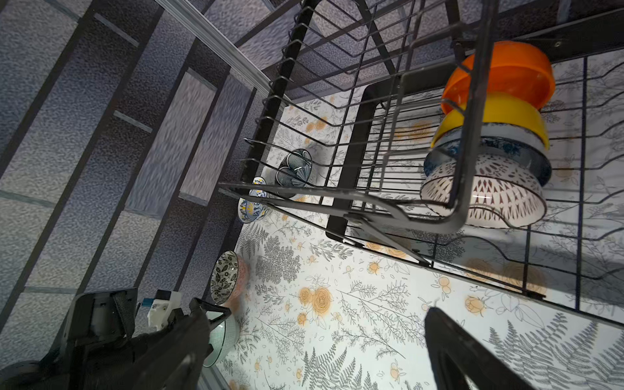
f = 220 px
distance from pixel (101, 347) to the part-loaded dish rack seen at (477, 100) is roughly 0.450 m
As the crow flies, pixel (82, 268) to pixel (174, 93) is 0.414 m.
The estimated distance from pixel (164, 214) to pixel (197, 16) is 0.468 m.
Between the part-loaded dish rack seen at (477, 100) and pixel (238, 18), the nearer to the camera turns out to be the part-loaded dish rack seen at (477, 100).
The estimated depth of pixel (197, 16) from the camera is 0.540 m.
